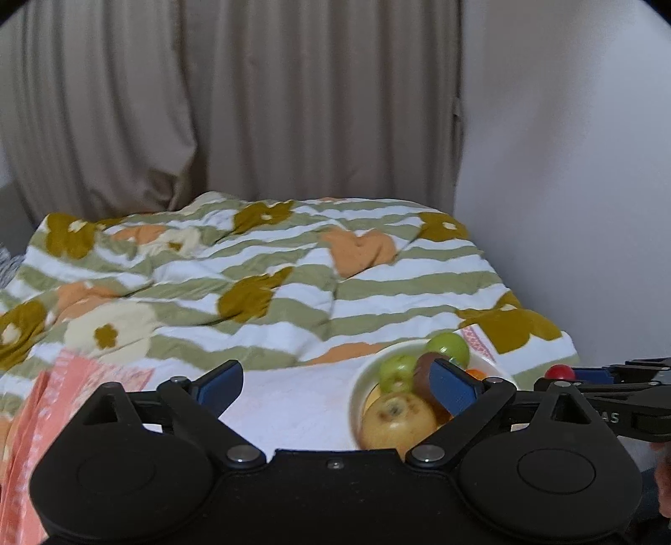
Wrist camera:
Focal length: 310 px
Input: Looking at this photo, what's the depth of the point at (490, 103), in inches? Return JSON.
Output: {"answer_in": 35.1}
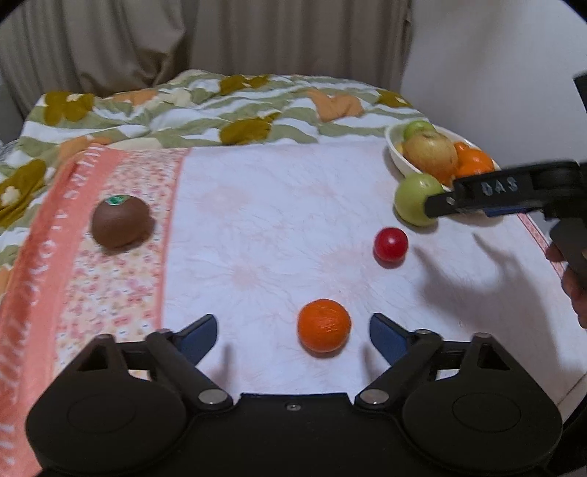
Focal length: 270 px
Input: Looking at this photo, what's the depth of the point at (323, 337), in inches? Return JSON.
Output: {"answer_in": 6.7}
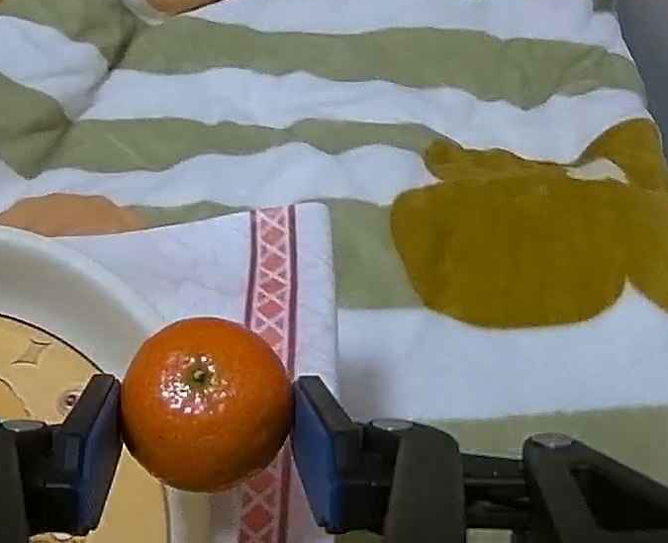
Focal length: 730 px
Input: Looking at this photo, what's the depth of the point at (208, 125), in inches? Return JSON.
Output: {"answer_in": 22.8}
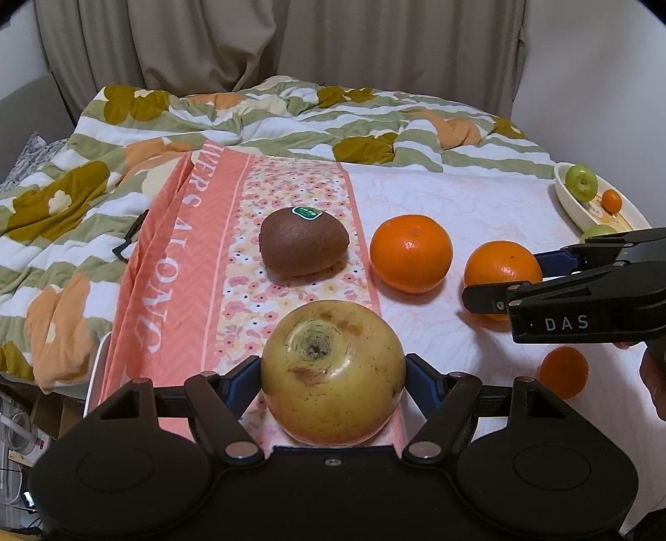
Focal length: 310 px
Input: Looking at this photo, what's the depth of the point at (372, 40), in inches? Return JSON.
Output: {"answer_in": 40.0}
